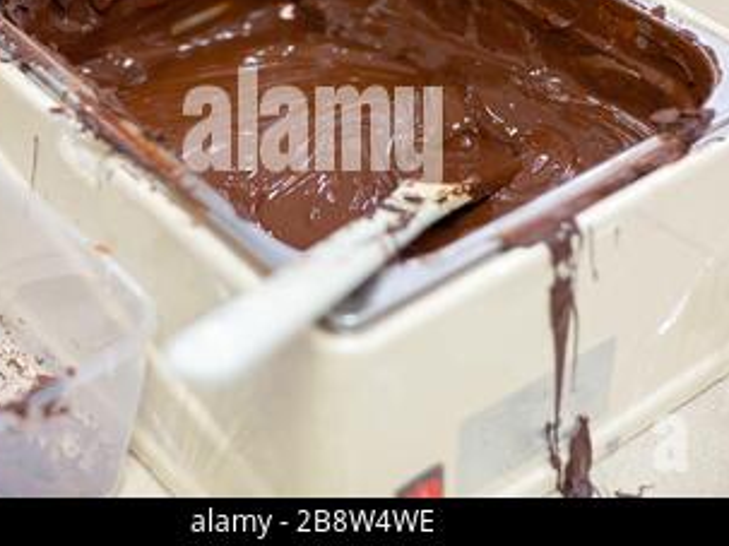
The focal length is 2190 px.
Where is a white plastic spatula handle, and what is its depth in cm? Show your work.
Position in the image: (306, 287)
Opposite edges: (179, 374), (463, 186)
Size in the image = √((463 - 179)² + (374 - 186)²) = 341 px
Actual size ≈ 15.9 cm
Distance = focal length · actual size / size in the image = 2190 · 15.9 / 341 = 102.1 cm
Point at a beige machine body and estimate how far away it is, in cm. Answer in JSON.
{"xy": [436, 340], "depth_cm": 106.1}
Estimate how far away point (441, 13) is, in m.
1.393
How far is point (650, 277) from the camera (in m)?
1.144
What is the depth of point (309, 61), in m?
1.387
